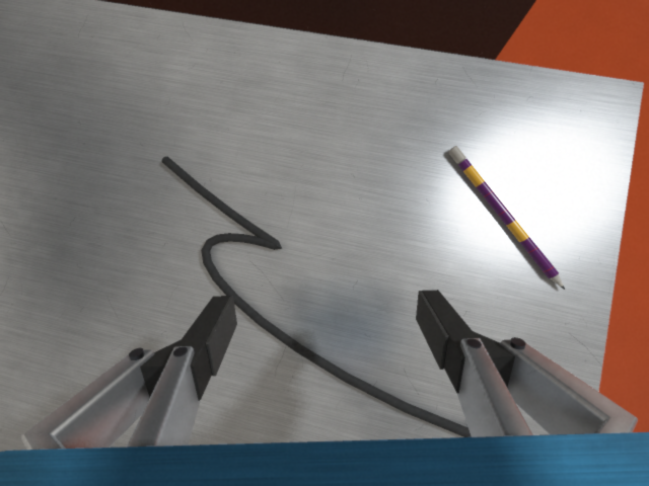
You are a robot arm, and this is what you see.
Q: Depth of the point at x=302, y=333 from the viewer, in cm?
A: 23.4 cm.
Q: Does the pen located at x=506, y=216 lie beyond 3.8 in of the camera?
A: Yes.
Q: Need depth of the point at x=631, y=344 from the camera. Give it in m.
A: 1.080 m.
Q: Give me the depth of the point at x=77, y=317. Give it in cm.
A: 24.9 cm.
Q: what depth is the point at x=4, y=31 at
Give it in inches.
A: 11.0 in.
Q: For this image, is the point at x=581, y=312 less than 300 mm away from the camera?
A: Yes.
